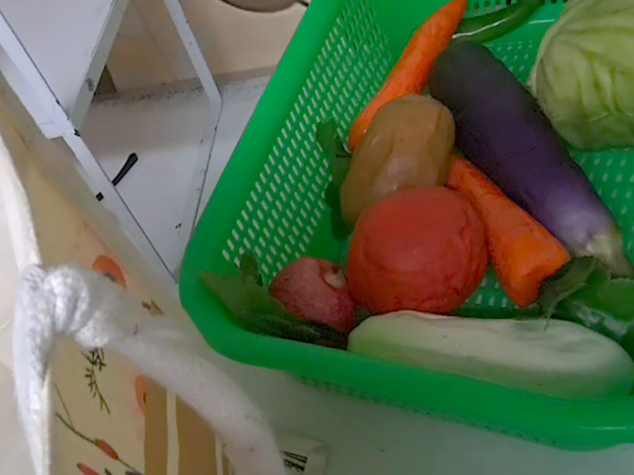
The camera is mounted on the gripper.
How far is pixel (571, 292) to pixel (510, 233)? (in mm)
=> About 52 mm.
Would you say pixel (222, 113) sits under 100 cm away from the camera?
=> yes
